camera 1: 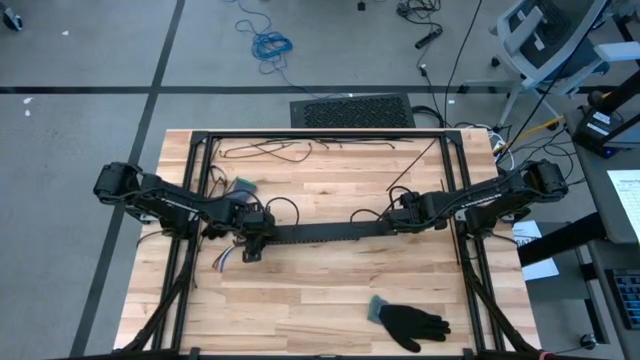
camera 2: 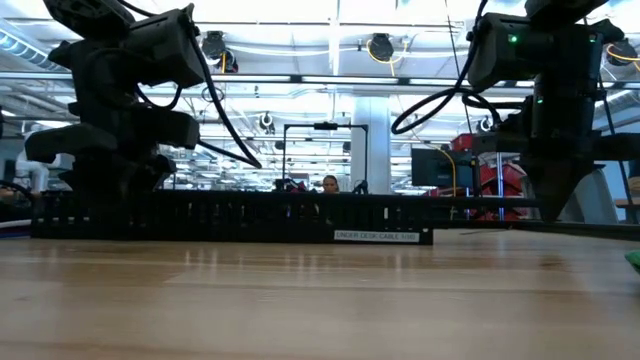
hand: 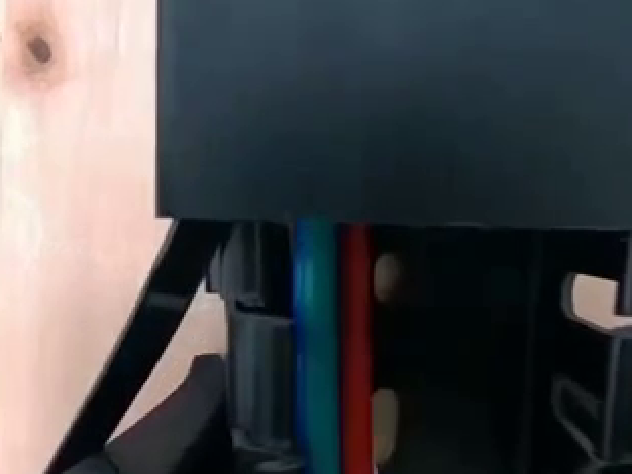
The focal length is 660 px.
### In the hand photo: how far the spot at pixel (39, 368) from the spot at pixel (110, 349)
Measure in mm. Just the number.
11

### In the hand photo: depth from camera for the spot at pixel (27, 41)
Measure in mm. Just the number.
101

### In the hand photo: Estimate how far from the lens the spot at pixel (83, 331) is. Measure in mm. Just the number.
100

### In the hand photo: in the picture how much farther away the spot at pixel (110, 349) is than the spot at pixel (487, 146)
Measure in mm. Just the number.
41

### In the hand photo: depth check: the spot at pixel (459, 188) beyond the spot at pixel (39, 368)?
No.

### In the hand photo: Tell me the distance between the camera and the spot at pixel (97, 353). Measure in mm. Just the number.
100

